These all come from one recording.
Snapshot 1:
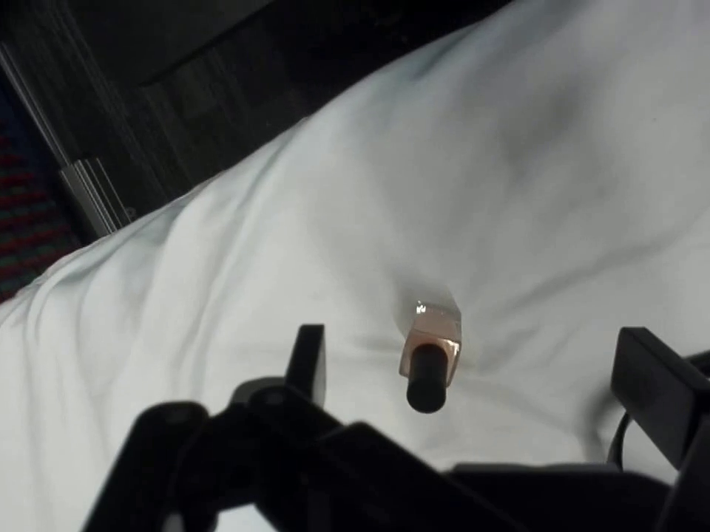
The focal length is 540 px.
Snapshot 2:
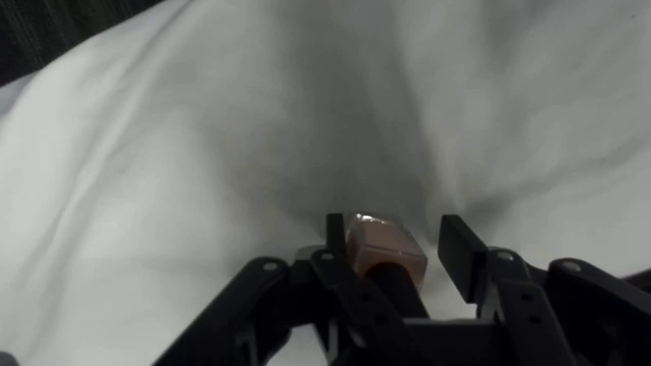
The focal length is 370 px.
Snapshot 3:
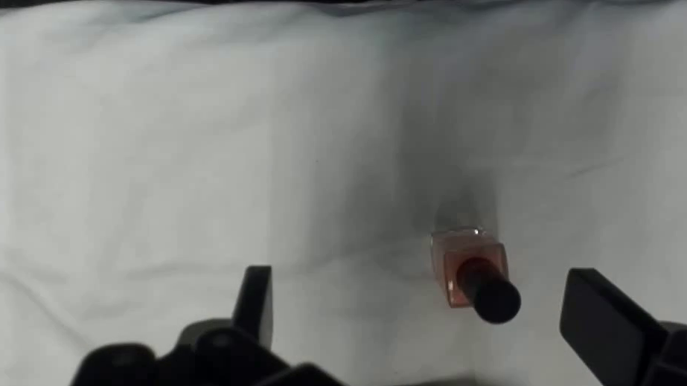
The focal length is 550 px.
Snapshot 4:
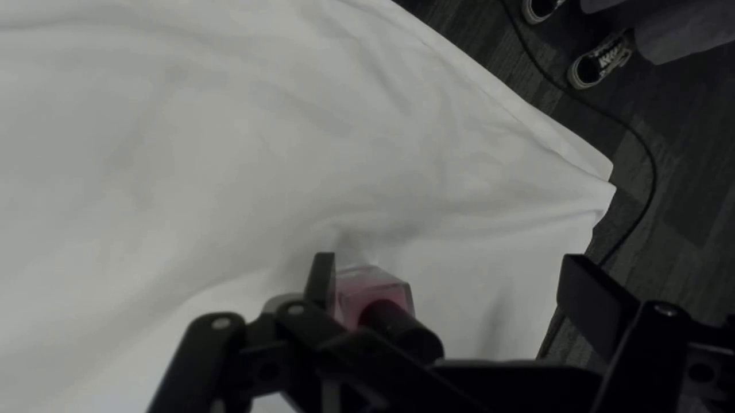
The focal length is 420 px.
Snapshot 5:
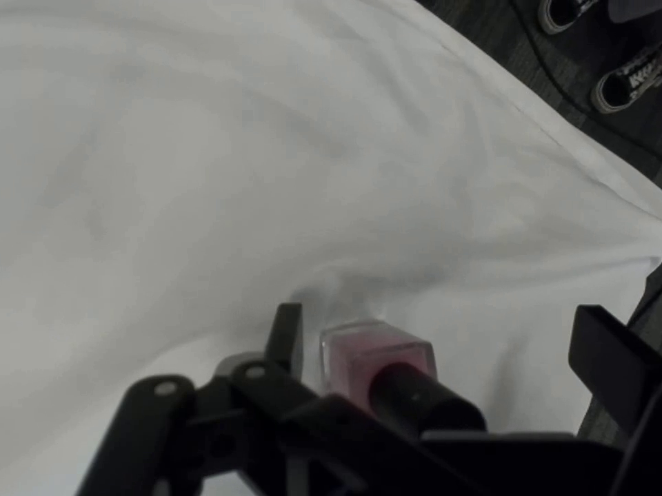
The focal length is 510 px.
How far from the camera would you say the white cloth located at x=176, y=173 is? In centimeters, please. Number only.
17.8
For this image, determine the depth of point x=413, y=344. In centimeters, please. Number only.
15.1
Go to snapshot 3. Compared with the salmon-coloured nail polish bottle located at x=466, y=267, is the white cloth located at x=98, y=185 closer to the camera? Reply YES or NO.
NO
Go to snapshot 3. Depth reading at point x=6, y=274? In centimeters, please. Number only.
29.3
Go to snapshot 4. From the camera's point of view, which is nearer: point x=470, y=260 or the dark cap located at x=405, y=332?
dark cap located at x=405, y=332
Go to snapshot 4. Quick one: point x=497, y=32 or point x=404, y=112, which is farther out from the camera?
point x=497, y=32
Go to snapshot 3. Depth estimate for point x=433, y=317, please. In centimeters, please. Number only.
28.7
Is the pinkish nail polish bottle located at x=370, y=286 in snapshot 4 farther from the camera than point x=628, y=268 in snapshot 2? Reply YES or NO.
NO
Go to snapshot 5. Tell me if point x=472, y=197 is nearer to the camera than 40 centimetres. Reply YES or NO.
YES
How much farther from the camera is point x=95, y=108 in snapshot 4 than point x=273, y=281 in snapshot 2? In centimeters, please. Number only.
6.1
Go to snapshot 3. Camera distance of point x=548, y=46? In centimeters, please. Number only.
27.3
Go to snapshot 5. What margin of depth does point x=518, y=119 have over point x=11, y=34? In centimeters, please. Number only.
3.2
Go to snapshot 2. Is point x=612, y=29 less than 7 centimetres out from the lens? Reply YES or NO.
NO
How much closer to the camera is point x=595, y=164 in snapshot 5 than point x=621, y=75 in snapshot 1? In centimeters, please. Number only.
5.1
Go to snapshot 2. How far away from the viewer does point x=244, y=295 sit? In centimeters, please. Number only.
10.3
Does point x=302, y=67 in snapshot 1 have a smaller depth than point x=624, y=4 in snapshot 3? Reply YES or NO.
NO
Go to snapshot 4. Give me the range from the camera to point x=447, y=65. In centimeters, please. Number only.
20.2
